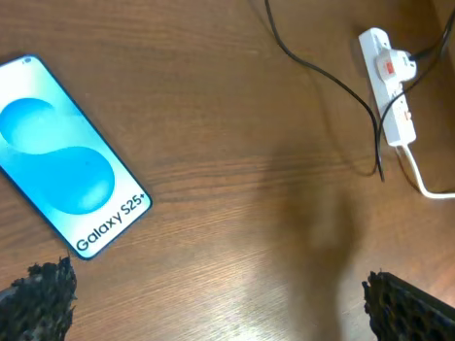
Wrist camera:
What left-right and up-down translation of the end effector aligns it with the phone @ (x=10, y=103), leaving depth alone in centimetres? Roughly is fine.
16 cm left and 2 cm up.

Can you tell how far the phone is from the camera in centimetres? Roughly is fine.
24 cm.

